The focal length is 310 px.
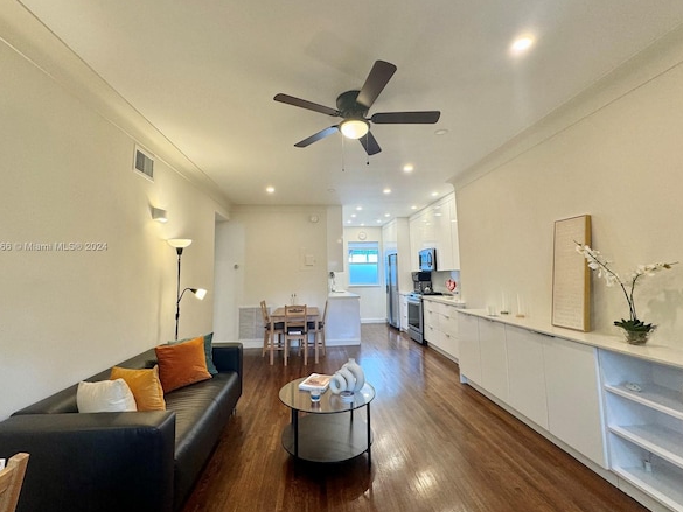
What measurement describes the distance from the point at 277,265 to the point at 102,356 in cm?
398

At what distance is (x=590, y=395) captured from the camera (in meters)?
2.16

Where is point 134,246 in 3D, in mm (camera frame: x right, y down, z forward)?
(-1886, -89, 2724)

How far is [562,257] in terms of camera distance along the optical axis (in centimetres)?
277

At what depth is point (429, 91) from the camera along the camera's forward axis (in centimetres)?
236

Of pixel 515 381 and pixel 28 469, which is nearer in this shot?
pixel 28 469

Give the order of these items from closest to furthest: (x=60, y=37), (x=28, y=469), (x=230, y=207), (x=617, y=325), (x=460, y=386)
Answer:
(x=28, y=469), (x=60, y=37), (x=617, y=325), (x=460, y=386), (x=230, y=207)

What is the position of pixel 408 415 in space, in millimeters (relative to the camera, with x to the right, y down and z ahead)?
(648, 1571, 3095)

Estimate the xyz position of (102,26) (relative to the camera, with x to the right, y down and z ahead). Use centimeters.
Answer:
(-133, -127, 161)

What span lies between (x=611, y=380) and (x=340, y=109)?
8.74 ft

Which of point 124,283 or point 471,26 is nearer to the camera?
point 471,26

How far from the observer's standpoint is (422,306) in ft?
20.0

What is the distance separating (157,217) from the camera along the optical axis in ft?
10.0

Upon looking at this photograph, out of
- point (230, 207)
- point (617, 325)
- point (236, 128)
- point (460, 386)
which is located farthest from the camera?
point (230, 207)

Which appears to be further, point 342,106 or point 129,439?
point 342,106

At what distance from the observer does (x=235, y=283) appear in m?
6.04

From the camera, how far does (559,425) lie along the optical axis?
2423 millimetres

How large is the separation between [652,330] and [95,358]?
3.82 meters

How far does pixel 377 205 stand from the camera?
6.41 metres

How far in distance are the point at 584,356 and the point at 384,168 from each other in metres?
2.91

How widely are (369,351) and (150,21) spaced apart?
208 inches

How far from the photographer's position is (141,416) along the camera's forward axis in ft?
5.10

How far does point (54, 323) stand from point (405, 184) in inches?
175
